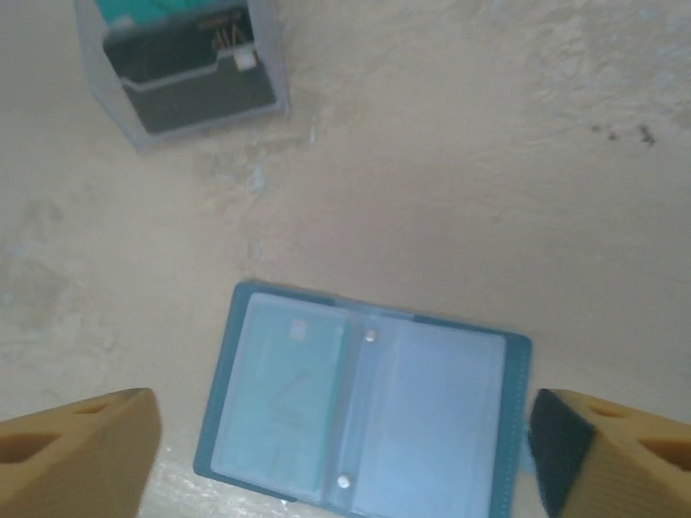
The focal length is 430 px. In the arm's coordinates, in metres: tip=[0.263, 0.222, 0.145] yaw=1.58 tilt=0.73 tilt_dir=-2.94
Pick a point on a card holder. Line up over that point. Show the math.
Card holder: at (432, 422)
Where the gripper would land: (389, 385)
Offset right in the image ≈ 0.021 m
Offset up in the image ≈ -0.017 m
Image right, in the arm's axes = (cos(yaw), sin(yaw)) = (cos(1.58), sin(1.58)) = (-0.009, 1.000)
Image up, in the arm's axes = (-sin(yaw), cos(yaw)) = (-1.000, -0.009)
Move = offset right * image right + offset up * image up = 0.021 * (-0.009, 1.000) + (-0.017) * (-1.000, -0.009) = (0.017, 0.021) m
New position = tip + move = (0.263, 0.222) + (0.017, 0.021) = (0.280, 0.243) m
Distance to move = sqrt(0.017^2 + 0.021^2) = 0.027 m
Lined up before moving (within 0.02 m)? 0.027 >= 0.02, so no
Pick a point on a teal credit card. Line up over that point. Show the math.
Teal credit card: at (283, 400)
Where the gripper would land: (389, 385)
Offset right in the image ≈ -0.055 m
Offset up in the image ≈ -0.008 m
Image right, in the arm's axes = (cos(yaw), sin(yaw)) = (cos(1.58), sin(1.58)) = (-0.009, 1.000)
Image up, in the arm's axes = (-sin(yaw), cos(yaw)) = (-1.000, -0.009)
Move = offset right * image right + offset up * image up = -0.055 * (-0.009, 1.000) + (-0.008) * (-1.000, -0.009) = (0.008, -0.055) m
New position = tip + move = (0.263, 0.222) + (0.008, -0.055) = (0.271, 0.167) m
Distance to move = sqrt(0.008^2 + (-0.055)^2) = 0.056 m
Lined up before moving (within 0.02 m)? 0.056 >= 0.02, so no
